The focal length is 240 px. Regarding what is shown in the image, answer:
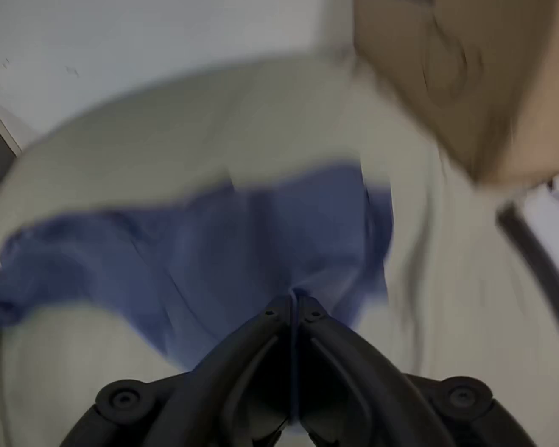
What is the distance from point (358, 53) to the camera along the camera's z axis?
478mm

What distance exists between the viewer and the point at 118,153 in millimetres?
355

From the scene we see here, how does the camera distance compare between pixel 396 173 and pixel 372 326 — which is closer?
pixel 372 326

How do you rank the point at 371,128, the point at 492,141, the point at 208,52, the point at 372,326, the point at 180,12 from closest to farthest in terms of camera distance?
the point at 372,326
the point at 492,141
the point at 371,128
the point at 180,12
the point at 208,52

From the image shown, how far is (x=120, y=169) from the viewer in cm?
32.4

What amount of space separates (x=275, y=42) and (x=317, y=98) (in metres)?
0.370

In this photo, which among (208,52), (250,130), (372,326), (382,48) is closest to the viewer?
(372,326)

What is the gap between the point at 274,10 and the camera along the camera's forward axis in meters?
0.472

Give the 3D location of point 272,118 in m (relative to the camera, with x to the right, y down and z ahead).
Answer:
(-0.011, -0.152, 0.331)

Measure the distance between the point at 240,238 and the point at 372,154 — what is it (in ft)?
0.586

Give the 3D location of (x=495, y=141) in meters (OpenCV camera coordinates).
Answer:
(0.233, -0.082, 0.180)

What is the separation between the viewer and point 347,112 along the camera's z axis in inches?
12.56

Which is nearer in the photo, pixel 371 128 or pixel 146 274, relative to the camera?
pixel 146 274

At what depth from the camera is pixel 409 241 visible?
0.632ft

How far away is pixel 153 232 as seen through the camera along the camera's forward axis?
9.23 inches

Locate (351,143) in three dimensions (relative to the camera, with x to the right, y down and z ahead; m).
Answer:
(0.089, -0.097, 0.276)

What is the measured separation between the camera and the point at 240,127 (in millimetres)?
330

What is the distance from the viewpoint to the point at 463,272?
16.6 cm

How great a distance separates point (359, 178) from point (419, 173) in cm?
7.7

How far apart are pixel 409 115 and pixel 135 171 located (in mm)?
418

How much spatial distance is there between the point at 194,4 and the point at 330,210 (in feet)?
2.181

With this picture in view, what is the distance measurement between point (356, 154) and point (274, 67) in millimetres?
348

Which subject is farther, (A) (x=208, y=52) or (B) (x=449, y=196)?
(A) (x=208, y=52)
